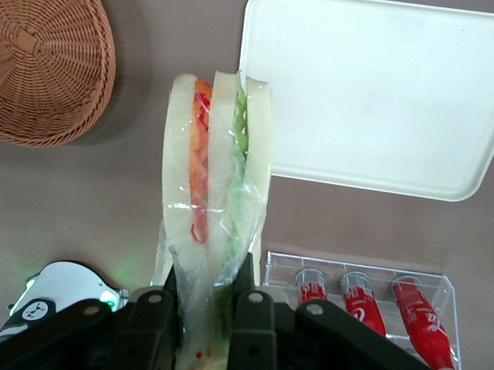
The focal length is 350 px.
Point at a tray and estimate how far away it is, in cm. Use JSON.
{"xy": [384, 99], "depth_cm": 49.4}
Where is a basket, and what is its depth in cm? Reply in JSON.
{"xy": [26, 34], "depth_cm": 50.3}
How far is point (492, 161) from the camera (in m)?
0.517
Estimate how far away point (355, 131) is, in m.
0.516
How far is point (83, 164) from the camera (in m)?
0.590
